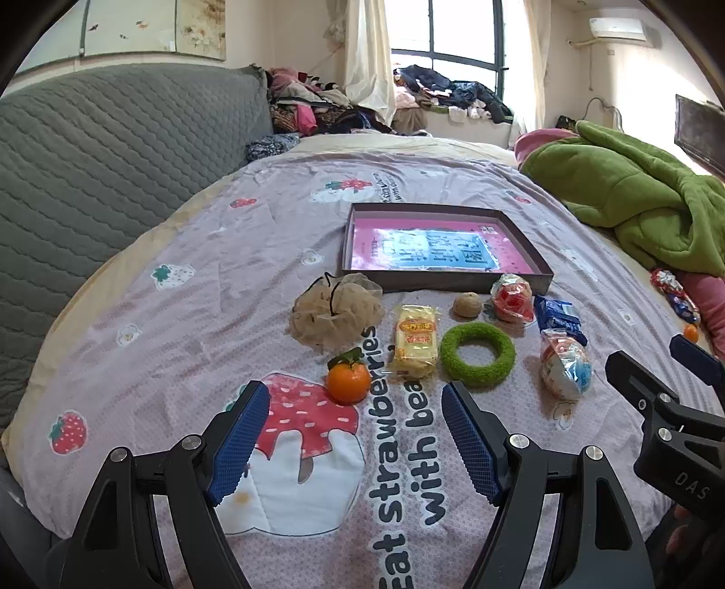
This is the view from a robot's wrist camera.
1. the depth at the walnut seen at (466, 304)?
About 29.2 cm.
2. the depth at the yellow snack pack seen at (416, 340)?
About 25.5 cm.
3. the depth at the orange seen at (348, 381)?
About 22.7 cm.
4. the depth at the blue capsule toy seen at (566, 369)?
About 18.6 cm.
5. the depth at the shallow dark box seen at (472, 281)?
About 33.5 cm.
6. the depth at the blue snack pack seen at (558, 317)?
About 26.8 cm.
